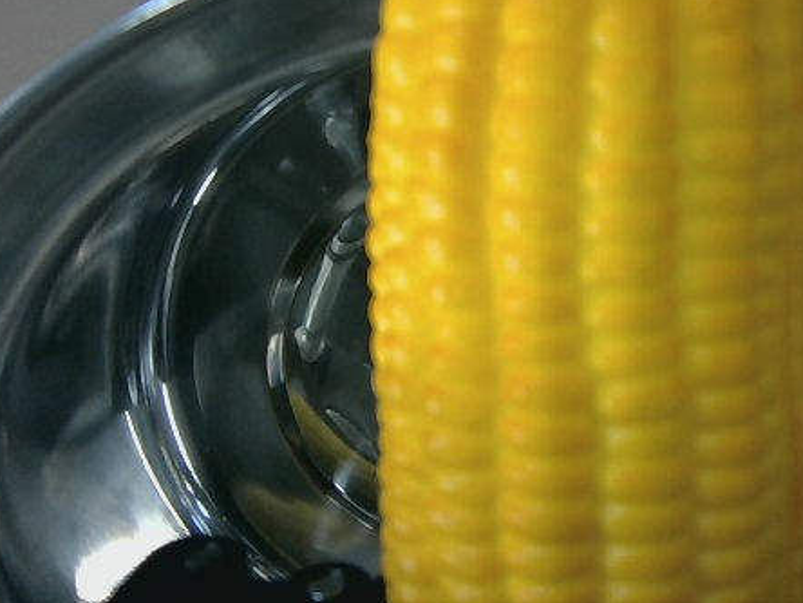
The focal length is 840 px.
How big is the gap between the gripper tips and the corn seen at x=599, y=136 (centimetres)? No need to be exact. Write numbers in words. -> ten centimetres
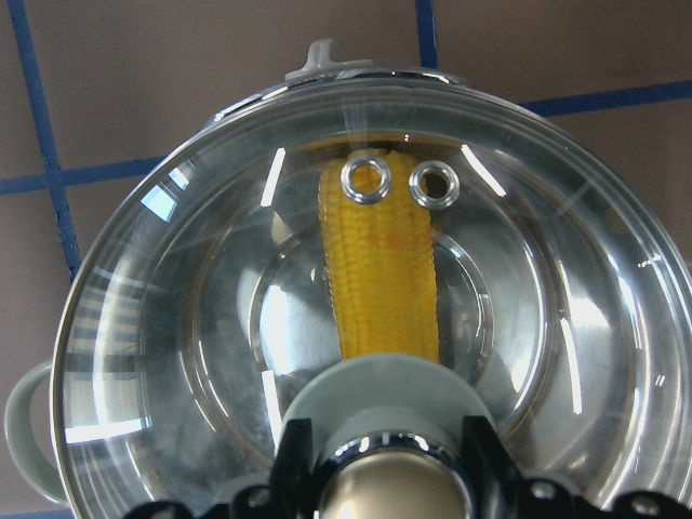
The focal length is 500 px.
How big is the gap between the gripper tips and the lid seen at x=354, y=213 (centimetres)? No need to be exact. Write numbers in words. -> ten centimetres
